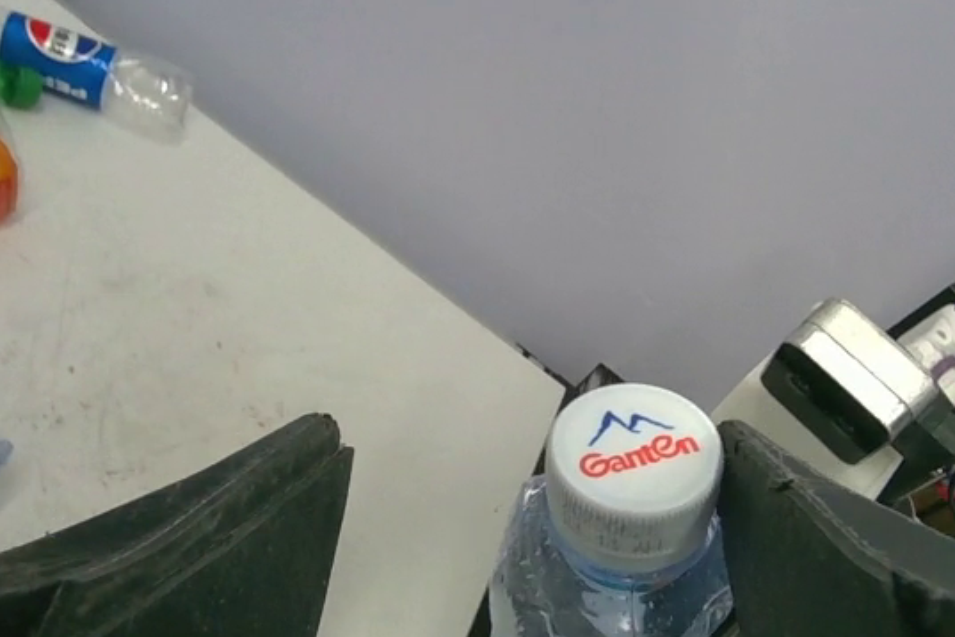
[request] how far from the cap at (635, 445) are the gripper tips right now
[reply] Approx. 2.3 centimeters.
